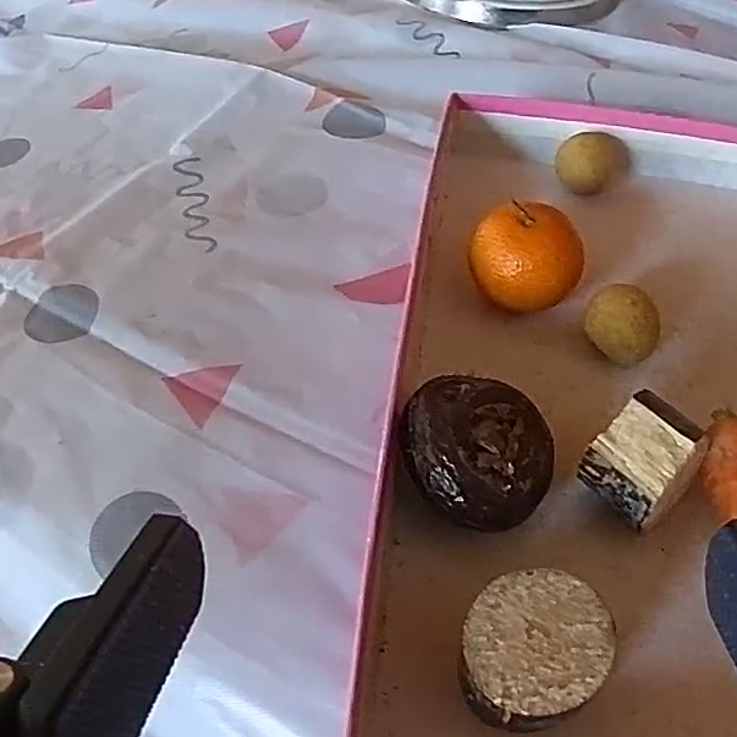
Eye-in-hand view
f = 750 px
The tan fruit located at 625,323 narrower than 5.1 centimeters? True or false?
Answer: true
Horizontal centring check: should the tan fruit located at 625,323 move left or right, with the camera held still?
Answer: left
